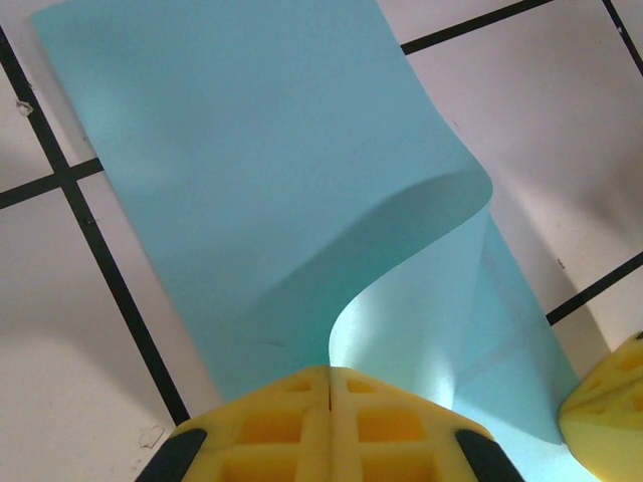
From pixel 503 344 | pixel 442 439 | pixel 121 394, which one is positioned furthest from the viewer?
pixel 503 344

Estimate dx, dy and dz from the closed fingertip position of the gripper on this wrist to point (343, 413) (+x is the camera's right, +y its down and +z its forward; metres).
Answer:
(0.003, -0.004, -0.024)

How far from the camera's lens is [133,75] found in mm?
110

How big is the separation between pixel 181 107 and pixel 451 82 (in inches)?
3.43

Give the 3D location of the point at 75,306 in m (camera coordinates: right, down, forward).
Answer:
(-0.061, 0.016, 0.099)

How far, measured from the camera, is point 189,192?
10.9 centimetres

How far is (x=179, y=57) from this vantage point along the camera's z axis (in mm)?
114

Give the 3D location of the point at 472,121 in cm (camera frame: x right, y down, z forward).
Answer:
(5.1, -4.1, 13.2)

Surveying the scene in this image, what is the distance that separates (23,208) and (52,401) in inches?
1.91

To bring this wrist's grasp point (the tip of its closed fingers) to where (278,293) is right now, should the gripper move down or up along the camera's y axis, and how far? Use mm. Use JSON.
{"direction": "up", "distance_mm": 20}

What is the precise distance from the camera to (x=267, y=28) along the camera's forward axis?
12.1 centimetres

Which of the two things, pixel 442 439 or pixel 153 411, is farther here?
pixel 153 411

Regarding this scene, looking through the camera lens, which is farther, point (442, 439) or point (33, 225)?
point (33, 225)

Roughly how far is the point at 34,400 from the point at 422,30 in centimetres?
15.5

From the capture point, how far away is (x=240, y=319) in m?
0.108

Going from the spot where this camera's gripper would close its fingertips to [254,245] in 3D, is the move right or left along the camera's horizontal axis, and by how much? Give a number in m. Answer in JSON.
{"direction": "left", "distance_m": 0.020}

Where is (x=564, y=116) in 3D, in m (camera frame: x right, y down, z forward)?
(0.087, -0.045, 0.141)

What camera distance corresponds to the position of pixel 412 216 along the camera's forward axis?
12.3 cm

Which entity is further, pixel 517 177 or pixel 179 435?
pixel 517 177

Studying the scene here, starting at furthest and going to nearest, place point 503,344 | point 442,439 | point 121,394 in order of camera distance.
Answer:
point 503,344
point 121,394
point 442,439

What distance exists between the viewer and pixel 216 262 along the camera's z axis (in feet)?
0.355

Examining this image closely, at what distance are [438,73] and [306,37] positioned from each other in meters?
0.045

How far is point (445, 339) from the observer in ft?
0.379

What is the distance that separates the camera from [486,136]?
133 mm

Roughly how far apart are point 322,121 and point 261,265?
0.156 feet

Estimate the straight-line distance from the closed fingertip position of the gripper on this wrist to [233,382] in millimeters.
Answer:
27

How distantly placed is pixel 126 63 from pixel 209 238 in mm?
55
